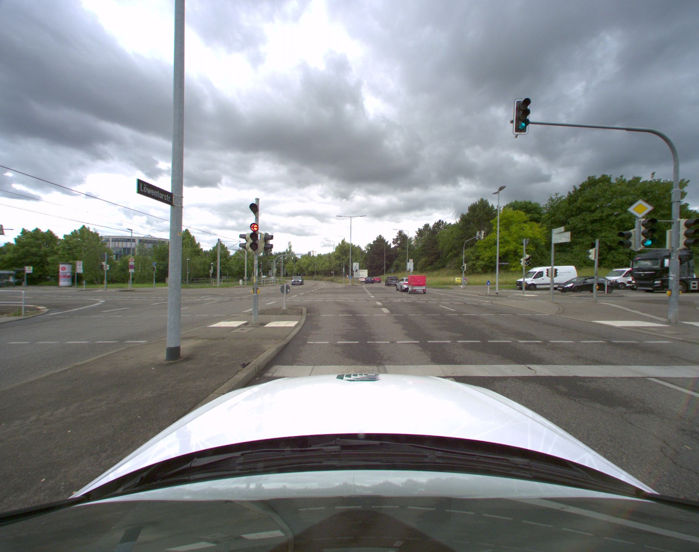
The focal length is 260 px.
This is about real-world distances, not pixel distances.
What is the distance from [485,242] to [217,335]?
50.9 m

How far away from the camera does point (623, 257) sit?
131 feet

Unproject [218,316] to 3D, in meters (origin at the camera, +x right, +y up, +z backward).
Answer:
(-5.33, -1.60, -10.21)

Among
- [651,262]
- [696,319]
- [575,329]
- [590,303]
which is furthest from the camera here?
[651,262]

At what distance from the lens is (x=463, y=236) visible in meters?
53.7

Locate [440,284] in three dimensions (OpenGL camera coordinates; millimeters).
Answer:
(13027, -1480, -39644)

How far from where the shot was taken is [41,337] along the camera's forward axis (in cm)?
686

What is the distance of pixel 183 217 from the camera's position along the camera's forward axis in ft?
14.9

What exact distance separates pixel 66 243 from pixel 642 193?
102 meters

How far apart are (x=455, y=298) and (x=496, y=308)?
5135 millimetres

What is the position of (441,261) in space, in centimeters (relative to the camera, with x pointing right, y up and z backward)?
(2280, 339, -6879)

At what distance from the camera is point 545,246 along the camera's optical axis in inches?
1908

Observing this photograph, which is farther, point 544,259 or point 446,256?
point 446,256

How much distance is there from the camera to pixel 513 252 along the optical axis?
4476cm

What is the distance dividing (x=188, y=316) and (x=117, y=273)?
61.7 metres

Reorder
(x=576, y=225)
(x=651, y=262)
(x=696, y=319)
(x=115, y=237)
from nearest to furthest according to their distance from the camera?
(x=696, y=319)
(x=651, y=262)
(x=576, y=225)
(x=115, y=237)

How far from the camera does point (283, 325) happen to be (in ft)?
25.6

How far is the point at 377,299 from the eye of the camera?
666 inches

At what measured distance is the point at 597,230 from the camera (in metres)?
42.4

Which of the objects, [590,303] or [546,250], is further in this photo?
[546,250]

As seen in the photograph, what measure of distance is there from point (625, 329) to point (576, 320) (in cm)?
147

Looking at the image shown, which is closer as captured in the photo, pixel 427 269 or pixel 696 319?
pixel 696 319

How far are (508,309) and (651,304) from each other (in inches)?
295
